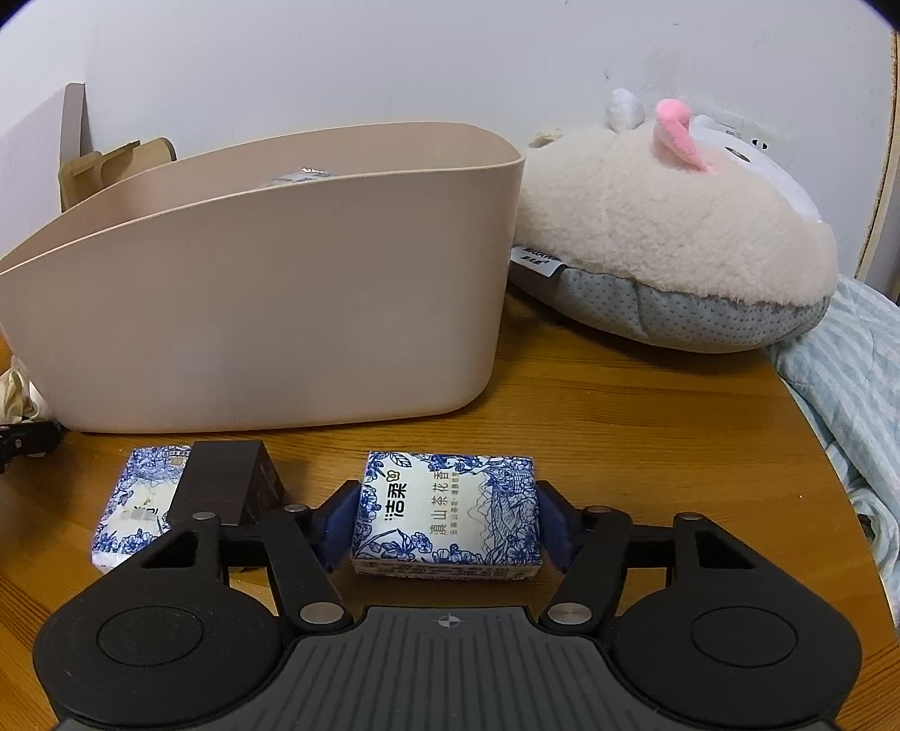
If objects were handed over in order from the top of the image to the bottom, which of the cream plush toy or the blue-and-white tissue pack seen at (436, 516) would be handed over first?
(a) the blue-and-white tissue pack (b) the cream plush toy
(b) the cream plush toy
Compared with panning right, does panning the camera left carry more or less chance of the pink ear blocking the middle of the view?
(a) less (b) more
(a) less
If a robot asked for the item further left, in the camera's view, chose wrongly, which did it take, the blue-and-white tissue pack or the pink ear?
(a) the pink ear (b) the blue-and-white tissue pack
(a) the pink ear
A puck slides from the cream plush toy horizontally toward the left border of the image. Will it go over the image's central vertical line?
(a) no (b) yes
(b) yes
Suppose a tracker confused the two and placed the cream plush toy at the blue-and-white tissue pack's location. In the image, is its error toward the right or left?
(a) left (b) right
(a) left
